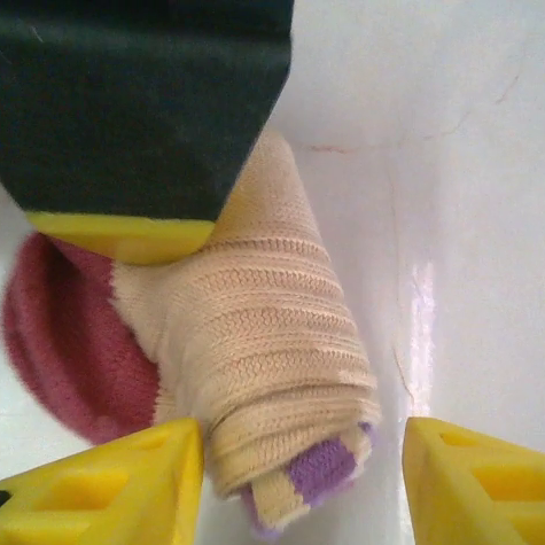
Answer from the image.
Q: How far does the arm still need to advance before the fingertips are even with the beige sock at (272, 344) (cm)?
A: 0.7 centimeters
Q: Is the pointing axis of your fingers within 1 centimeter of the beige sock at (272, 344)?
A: No
